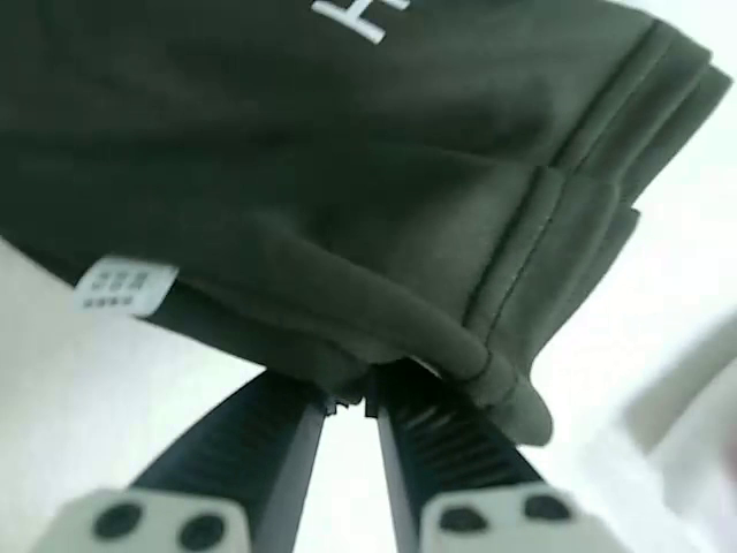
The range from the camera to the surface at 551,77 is 15.3 cm.
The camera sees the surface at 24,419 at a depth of 16.2 cm.
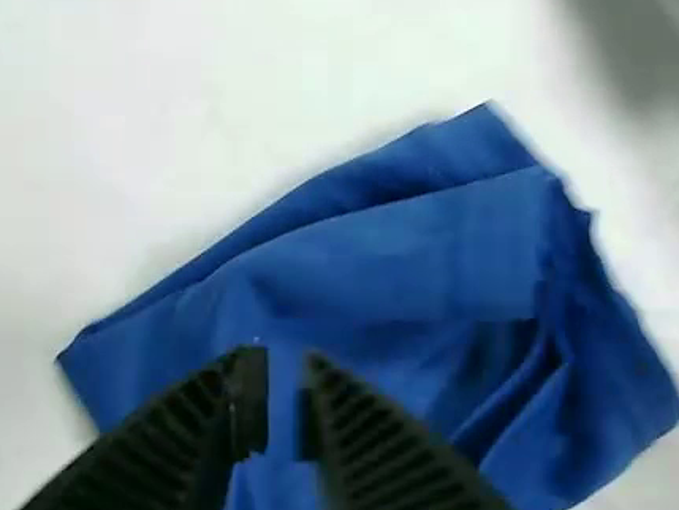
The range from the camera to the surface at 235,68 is 24.5 cm.
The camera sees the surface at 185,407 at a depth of 10.9 cm.
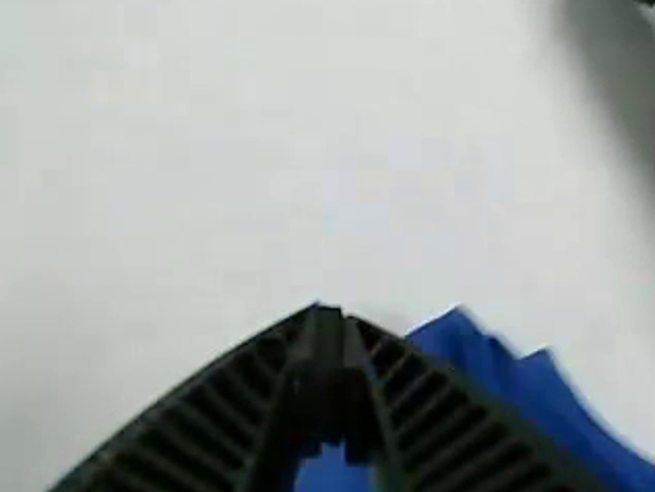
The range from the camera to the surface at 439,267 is 22.3 cm.
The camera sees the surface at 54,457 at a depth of 22.4 cm.
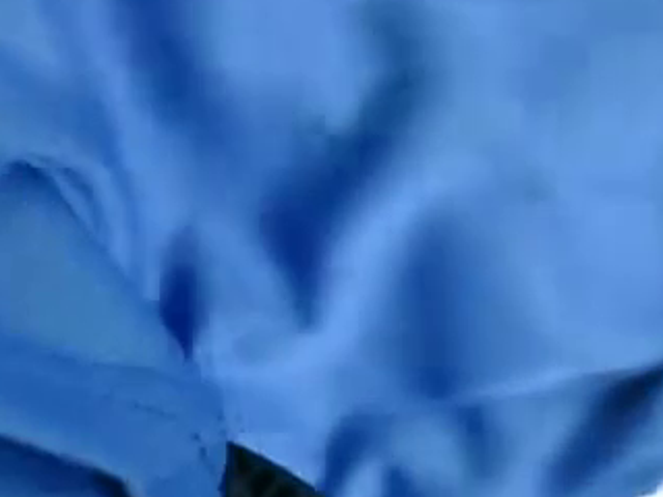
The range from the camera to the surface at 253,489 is 11.4 cm.
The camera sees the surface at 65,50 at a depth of 12.8 cm.
